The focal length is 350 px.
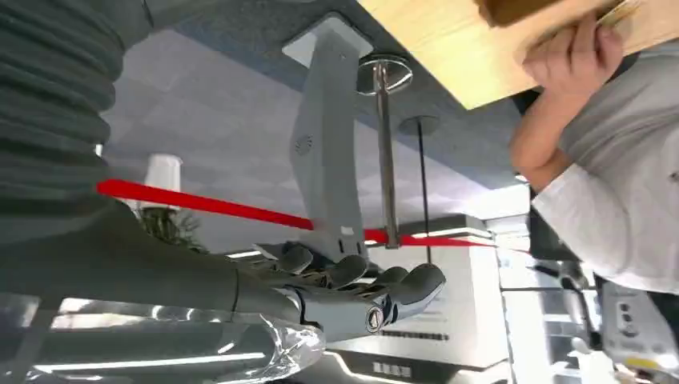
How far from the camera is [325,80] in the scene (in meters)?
1.522

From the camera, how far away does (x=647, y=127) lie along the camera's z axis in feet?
2.310

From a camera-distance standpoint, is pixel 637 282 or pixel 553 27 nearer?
pixel 553 27

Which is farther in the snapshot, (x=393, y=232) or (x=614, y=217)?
(x=393, y=232)

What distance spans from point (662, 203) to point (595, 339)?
1.431 metres

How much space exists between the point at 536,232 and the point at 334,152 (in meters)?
0.809

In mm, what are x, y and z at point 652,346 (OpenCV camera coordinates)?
(1264, 619, 1393)

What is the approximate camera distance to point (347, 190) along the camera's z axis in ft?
4.687

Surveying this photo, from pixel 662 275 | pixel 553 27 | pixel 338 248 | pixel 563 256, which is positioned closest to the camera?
pixel 553 27

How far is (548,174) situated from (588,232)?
5.41 inches

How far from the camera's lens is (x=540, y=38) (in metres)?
0.474

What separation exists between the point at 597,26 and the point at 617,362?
65.12 inches

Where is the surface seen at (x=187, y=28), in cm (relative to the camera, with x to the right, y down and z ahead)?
(-69.2, -75.6, 156.3)

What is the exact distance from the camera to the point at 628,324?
149.5 cm

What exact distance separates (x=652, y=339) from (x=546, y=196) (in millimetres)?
1225

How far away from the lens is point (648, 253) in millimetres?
650

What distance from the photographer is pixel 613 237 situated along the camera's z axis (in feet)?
2.206

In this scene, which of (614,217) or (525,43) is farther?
(614,217)

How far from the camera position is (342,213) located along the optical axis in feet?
4.487

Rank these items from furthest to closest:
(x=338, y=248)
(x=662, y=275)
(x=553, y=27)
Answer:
1. (x=338, y=248)
2. (x=662, y=275)
3. (x=553, y=27)

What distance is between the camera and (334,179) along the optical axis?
4.575ft

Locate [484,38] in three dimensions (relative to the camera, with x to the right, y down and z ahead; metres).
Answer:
(0.196, -0.212, 0.468)

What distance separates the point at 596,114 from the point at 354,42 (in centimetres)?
113.7
